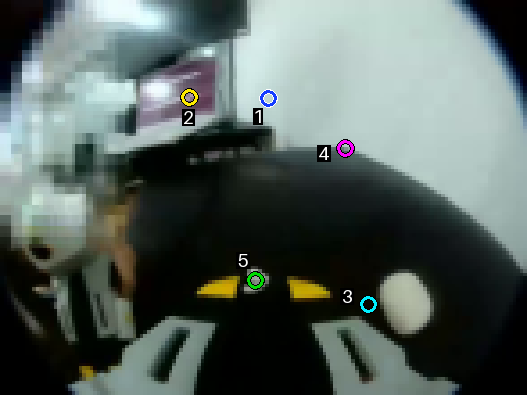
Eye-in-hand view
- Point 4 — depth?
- 600 mm
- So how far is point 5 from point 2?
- 546 mm
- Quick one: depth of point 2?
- 450 mm
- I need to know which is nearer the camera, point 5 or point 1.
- Point 5
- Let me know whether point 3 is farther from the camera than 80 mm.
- Yes
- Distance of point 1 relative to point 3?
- 1185 mm
